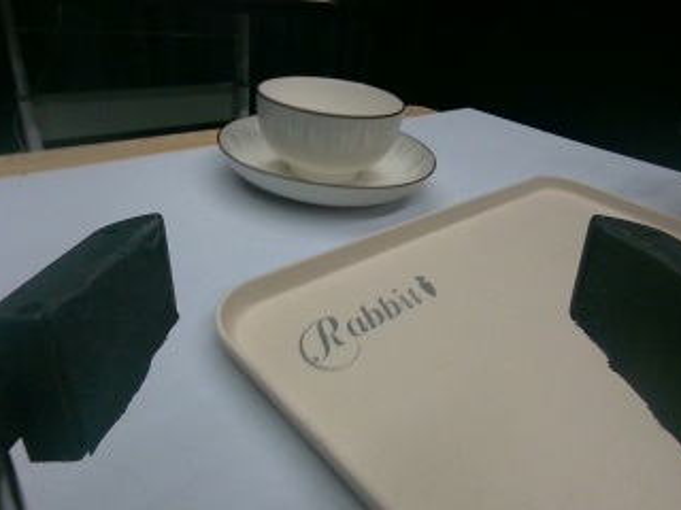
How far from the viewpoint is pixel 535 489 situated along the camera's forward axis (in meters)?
0.167

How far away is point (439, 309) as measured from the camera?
25.6 centimetres

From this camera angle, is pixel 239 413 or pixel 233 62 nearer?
pixel 239 413

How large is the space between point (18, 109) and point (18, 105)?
0.012 metres

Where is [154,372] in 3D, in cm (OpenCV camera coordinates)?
(-7.9, 5.0, 19.6)

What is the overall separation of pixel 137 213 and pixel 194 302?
10.9cm

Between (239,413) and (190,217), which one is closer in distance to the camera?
(239,413)

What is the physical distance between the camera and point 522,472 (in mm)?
173

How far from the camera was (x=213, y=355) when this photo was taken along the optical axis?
208 mm

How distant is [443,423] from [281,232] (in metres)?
0.171

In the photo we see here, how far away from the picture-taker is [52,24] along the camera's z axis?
1387 millimetres

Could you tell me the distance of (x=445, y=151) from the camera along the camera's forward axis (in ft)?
1.700

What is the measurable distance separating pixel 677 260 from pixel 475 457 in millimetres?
127

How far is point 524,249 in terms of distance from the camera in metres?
0.330

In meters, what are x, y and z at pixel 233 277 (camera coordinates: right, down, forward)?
(-0.061, 0.013, 0.261)

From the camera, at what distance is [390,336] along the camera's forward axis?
0.231 meters

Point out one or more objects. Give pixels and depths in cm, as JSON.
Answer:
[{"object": "tray", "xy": [488, 426], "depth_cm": 19.0}, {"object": "bowl", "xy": [333, 120], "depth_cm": 31.3}]

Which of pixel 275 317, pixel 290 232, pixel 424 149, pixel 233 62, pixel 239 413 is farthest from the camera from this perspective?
pixel 233 62
